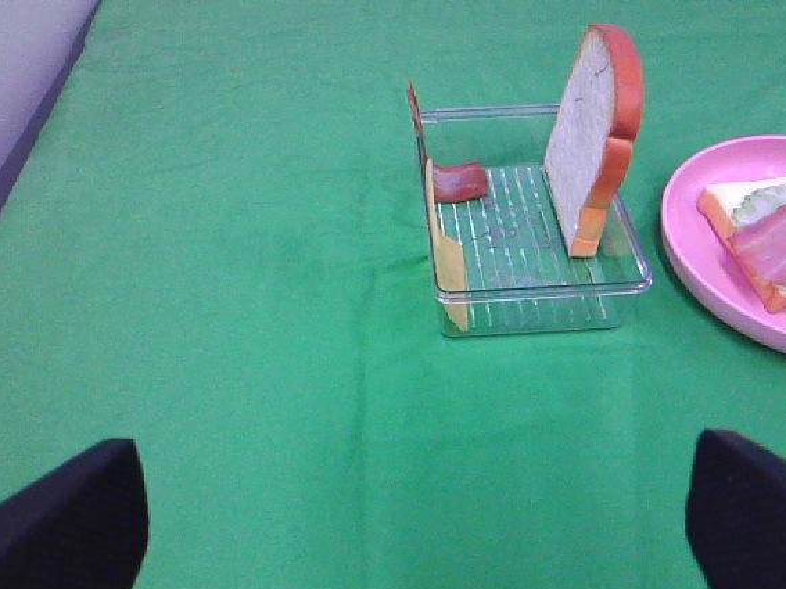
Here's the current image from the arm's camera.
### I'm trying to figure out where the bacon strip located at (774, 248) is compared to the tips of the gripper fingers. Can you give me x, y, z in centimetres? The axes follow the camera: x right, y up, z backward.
(23.6, 6.7, -33.4)

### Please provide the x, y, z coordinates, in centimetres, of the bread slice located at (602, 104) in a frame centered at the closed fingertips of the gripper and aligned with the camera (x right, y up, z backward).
(11.5, 15.4, -30.4)

